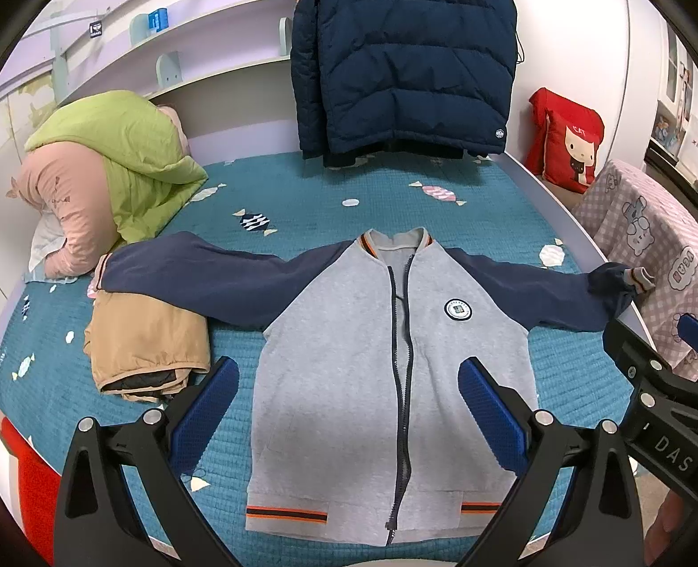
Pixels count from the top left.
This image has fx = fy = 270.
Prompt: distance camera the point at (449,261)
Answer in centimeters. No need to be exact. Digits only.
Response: 52

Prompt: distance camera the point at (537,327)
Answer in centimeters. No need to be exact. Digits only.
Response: 43

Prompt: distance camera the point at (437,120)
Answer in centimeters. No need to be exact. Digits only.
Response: 60

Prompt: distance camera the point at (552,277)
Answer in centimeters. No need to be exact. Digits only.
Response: 49

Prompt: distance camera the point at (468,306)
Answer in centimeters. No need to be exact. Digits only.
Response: 46

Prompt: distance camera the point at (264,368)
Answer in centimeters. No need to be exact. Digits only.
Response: 40

